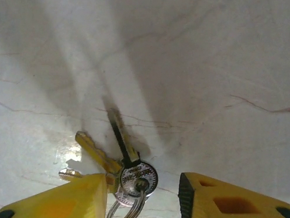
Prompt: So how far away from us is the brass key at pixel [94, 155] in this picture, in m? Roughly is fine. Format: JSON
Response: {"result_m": 0.10}

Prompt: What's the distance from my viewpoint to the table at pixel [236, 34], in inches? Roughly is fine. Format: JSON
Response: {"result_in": 3}

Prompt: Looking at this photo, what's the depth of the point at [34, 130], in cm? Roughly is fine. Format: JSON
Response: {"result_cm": 10}

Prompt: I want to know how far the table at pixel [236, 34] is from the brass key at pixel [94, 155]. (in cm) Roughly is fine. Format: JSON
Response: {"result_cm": 7}

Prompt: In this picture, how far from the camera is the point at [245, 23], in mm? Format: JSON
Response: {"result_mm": 83}

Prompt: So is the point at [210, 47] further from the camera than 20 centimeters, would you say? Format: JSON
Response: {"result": false}

